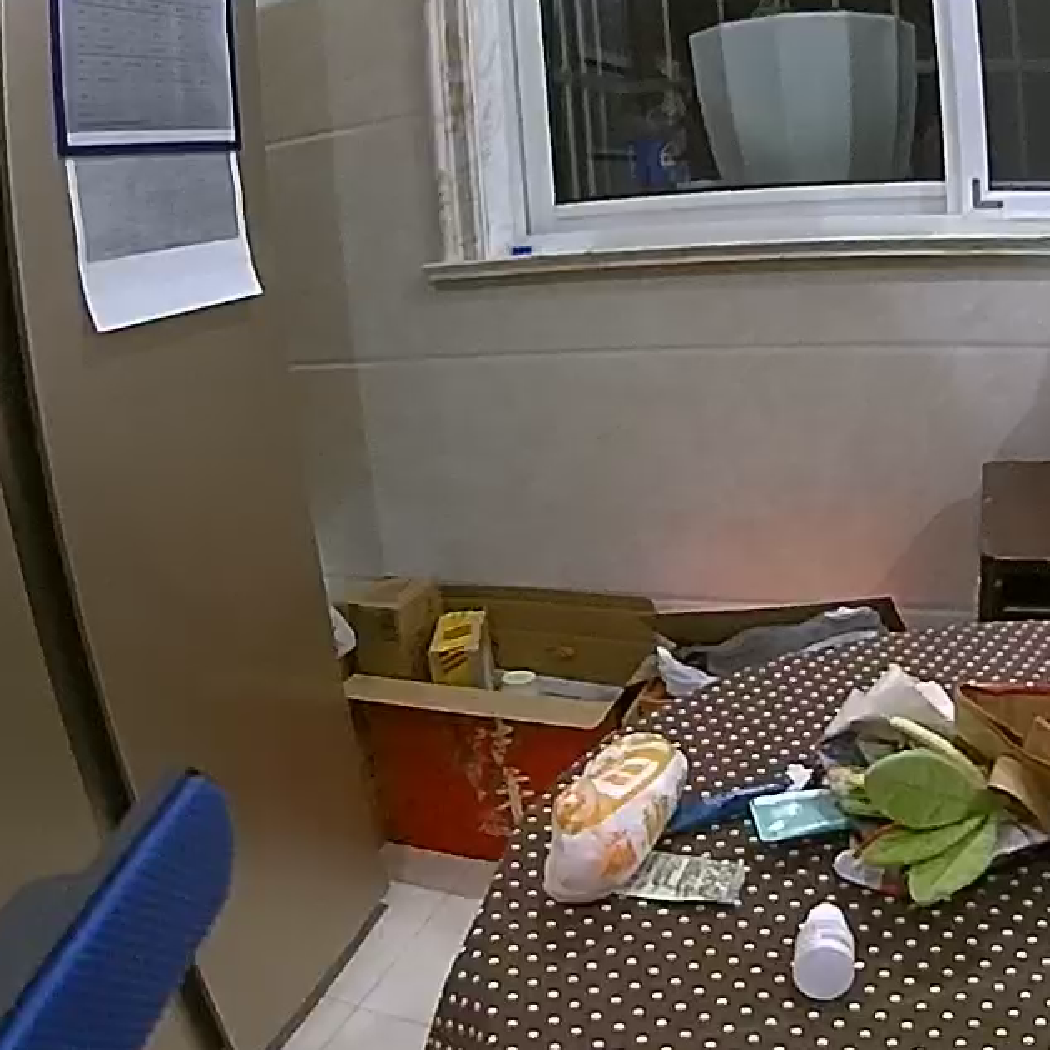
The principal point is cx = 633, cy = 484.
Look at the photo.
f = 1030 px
Q1. How is the small white bottle positioned relative to the camera? Give its x, y, z in mm, where the axes are x forward, y left, z up.
A1. (368, -70, -182)

Q2. Measured from the camera, what are the coordinates of the crumpled food wrapper along x forward, y left, z up? Please use mm.
A2. (445, 15, -148)

